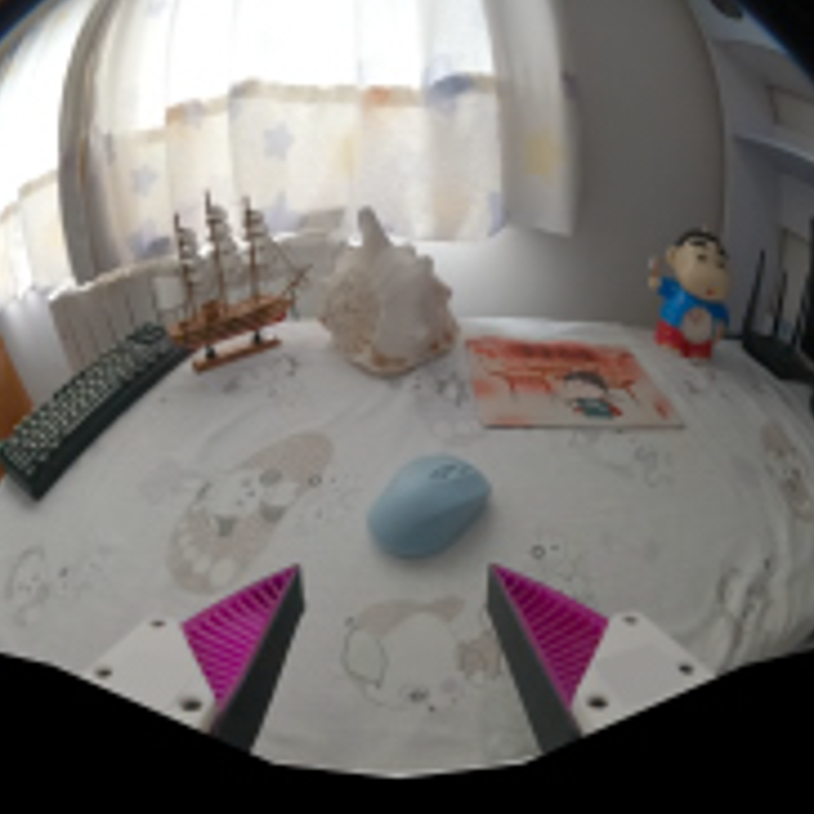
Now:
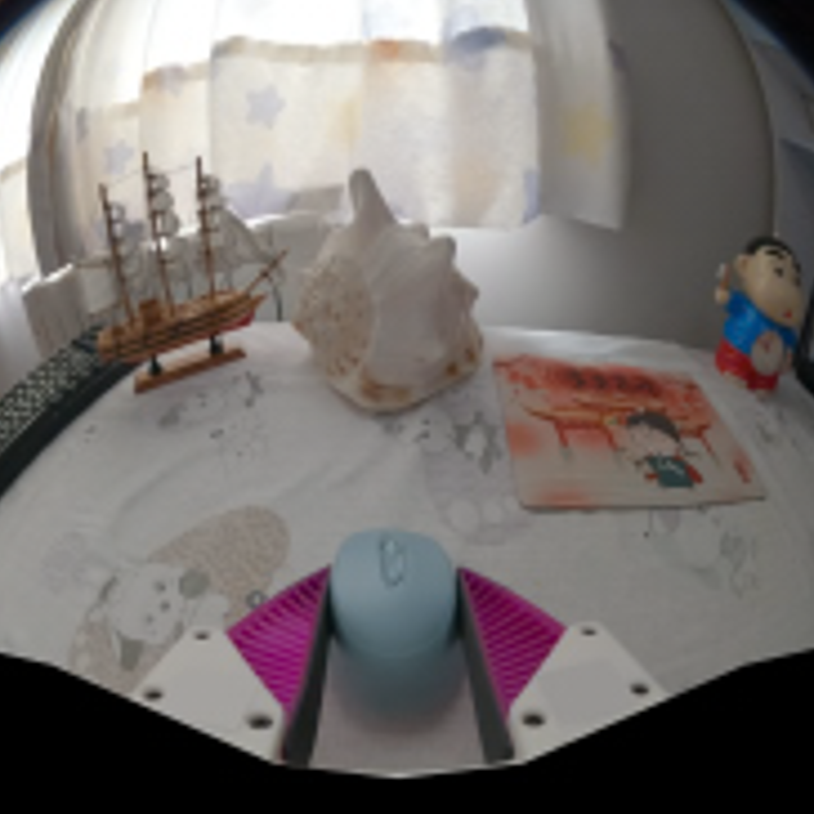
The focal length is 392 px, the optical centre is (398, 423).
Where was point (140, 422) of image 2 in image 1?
[207, 390]
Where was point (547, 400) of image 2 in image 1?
[503, 364]
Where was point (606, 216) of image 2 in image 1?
[559, 224]
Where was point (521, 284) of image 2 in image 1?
[491, 284]
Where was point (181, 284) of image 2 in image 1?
[234, 290]
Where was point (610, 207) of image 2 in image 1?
[562, 217]
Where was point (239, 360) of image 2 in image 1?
[276, 346]
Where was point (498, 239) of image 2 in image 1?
[469, 250]
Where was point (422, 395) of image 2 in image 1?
[414, 363]
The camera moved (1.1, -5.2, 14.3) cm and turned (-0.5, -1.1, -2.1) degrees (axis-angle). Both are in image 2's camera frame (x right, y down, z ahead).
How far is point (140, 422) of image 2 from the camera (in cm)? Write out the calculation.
Match in image 1: (207, 390)
Lens distortion: too large to triangulate
Depth ≈ 30.3 cm
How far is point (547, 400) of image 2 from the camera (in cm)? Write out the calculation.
Match in image 1: (503, 364)
Lens distortion: too large to triangulate
Depth ≈ 33.3 cm
